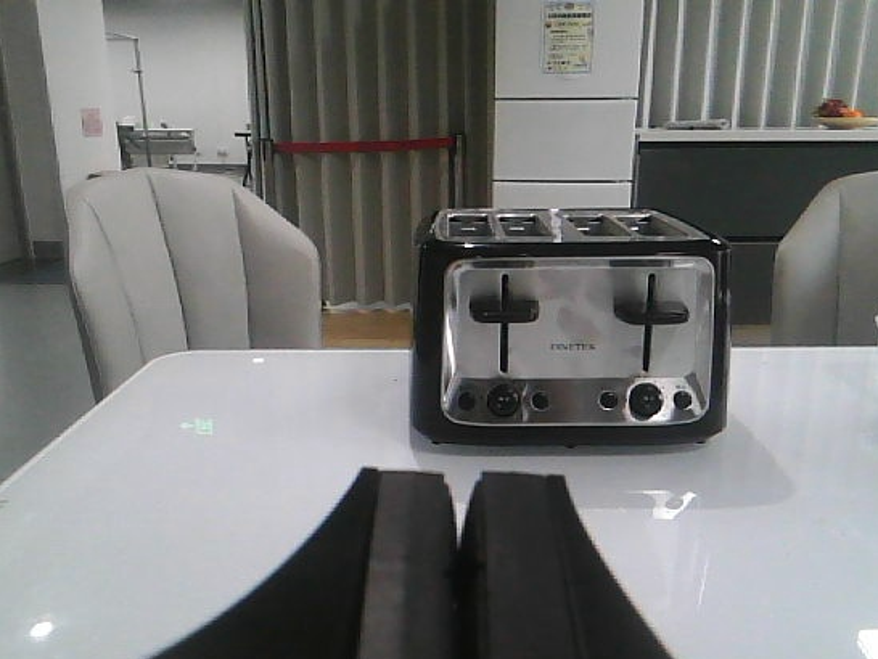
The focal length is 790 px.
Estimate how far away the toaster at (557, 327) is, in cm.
63.2
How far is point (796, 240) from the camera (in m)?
1.699
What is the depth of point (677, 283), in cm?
62.1
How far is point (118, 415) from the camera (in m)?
0.752
